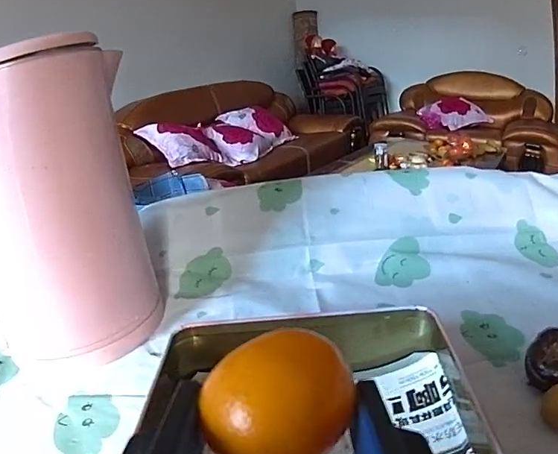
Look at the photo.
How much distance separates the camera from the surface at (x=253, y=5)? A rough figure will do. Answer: Approximately 392 cm.
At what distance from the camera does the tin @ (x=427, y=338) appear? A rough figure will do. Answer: Approximately 24 cm.
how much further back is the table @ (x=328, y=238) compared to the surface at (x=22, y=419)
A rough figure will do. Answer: Approximately 18 cm.
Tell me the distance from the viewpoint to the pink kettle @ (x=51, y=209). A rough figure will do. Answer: Approximately 27 cm.
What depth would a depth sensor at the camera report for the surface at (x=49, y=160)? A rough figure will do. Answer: Approximately 26 cm.
